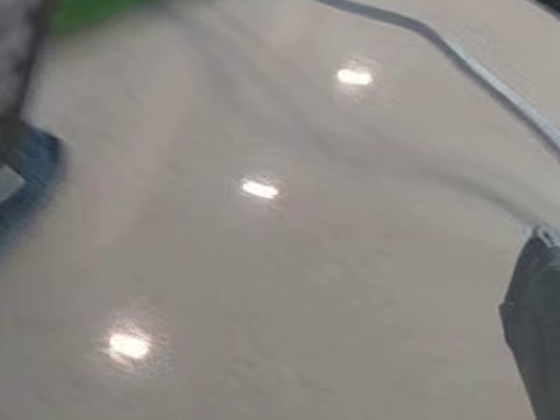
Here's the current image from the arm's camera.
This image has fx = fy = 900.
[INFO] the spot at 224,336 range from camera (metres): 0.387
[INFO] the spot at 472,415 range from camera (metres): 0.415
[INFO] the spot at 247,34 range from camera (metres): 0.545
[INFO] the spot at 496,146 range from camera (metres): 0.566
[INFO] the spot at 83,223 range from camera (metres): 0.398
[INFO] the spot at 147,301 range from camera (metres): 0.382
